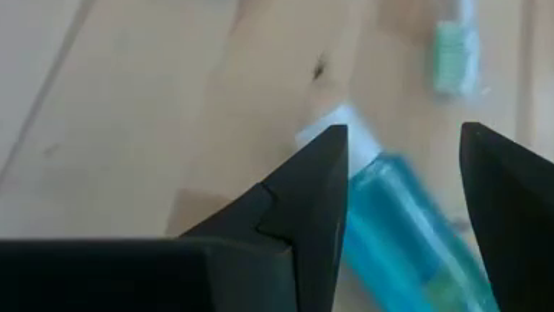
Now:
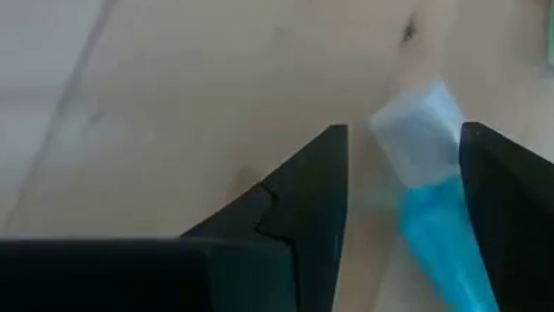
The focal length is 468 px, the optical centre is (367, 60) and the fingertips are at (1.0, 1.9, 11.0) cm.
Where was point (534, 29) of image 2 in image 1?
[419, 65]
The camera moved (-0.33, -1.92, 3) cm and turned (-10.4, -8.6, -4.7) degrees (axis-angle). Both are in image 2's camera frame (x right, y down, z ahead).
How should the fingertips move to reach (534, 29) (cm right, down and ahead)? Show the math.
Same point in image 1: (419, 65)
Lens distortion: small
Without the rotation = (419, 65) rotated by (10.4, 8.6, 4.7) degrees = (496, -14)
Shift in y = -14 - 29 = -43 px
Pixels from centre = -14 - 60 = -74 px
Depth = (focal length × move down - pixels from centre × move ahead) / shift = (468 × (-1.92) - (-74) × 3) / (-43) = (-898.56 - (-222)) / (-43) = -676.56 / (-43) = 15.7 cm
Right of the camera = (x - centre x) × depth / focal length = (534 - 367) × 15.7 / 468 = 5.6 cm
Down from the camera = (y - centre y) × depth / focal length = (29 - 60) × 15.7 / 468 = -1.0 cm
From the fingertips = (right, down, depth) - fingertips = (5.6, -1.0, 15.7) - (1.0, 1.9, 11.0) = (4.6, -2.9, 4.7) cm
Is that point where the fingertips would close? no
